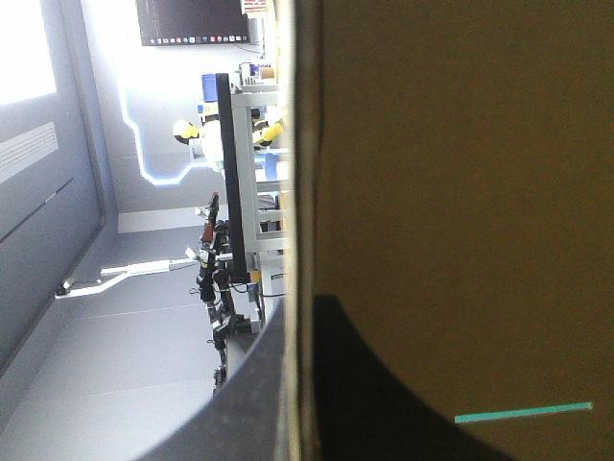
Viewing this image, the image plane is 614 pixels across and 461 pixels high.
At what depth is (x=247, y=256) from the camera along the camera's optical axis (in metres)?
1.94

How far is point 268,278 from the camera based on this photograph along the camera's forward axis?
7.064 feet

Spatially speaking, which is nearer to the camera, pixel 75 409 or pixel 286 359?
pixel 286 359

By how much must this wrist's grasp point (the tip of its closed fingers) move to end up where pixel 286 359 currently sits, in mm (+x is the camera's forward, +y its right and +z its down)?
(-34, -5, -4)

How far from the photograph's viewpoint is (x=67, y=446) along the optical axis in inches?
125.88

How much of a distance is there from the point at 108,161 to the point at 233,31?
212.2 centimetres

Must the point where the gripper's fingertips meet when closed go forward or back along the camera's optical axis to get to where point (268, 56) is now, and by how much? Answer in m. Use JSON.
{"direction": "forward", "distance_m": 3.170}

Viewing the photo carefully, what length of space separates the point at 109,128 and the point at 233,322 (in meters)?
4.10

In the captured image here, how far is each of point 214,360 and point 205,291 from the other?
1.99m

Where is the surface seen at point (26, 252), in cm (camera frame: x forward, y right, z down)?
(415.3, -239.7, 39.3)

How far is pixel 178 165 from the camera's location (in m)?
5.78

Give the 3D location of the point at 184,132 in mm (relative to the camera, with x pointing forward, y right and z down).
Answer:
(3186, -794, -501)

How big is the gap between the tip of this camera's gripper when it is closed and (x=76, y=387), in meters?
4.16

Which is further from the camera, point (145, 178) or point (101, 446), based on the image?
point (145, 178)

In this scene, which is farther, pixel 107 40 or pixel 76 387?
pixel 107 40

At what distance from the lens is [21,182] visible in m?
4.15

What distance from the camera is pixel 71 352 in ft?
13.11

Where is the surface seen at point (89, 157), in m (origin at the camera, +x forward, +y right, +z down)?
(5.522, -2.465, -0.575)

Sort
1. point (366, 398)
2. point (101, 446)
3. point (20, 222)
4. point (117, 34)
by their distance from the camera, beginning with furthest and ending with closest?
point (117, 34), point (20, 222), point (101, 446), point (366, 398)

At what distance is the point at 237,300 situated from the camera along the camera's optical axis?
237.2 cm

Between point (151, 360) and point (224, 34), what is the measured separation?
11.450ft

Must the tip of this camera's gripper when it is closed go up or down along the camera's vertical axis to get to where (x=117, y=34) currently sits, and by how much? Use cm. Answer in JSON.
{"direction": "up", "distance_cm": 190.4}

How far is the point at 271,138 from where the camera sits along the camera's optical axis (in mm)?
3322

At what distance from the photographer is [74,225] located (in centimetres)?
507.2

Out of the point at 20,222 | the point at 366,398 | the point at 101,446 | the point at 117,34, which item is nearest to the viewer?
the point at 366,398

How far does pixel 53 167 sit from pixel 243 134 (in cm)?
378.1

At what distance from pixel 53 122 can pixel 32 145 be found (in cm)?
50.0
